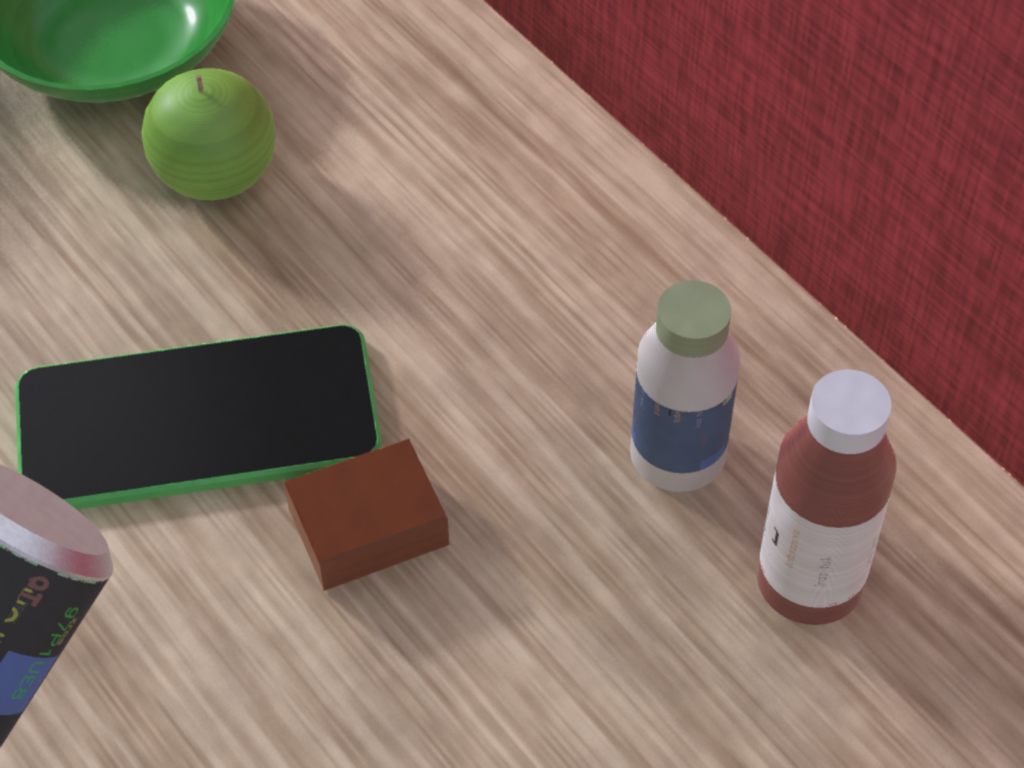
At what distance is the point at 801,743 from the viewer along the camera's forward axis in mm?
817

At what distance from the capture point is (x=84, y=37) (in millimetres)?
1049

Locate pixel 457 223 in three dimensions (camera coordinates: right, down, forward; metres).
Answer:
(-0.027, -0.078, 0.979)

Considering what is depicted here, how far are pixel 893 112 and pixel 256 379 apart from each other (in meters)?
0.429

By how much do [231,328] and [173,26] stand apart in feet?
0.661

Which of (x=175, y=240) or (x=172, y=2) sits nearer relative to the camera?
(x=175, y=240)

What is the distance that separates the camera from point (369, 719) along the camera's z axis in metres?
0.824

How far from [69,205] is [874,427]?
0.438 meters

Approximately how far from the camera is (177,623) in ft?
2.791

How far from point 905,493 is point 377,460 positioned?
233mm

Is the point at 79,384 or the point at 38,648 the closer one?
the point at 38,648

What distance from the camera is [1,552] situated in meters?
0.468

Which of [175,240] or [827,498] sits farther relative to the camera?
[175,240]

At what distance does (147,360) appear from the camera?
0.921m

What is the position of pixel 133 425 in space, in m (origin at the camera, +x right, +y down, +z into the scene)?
(-0.169, 0.019, 0.900)

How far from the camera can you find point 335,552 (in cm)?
84.3

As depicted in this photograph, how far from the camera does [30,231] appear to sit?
3.206 feet
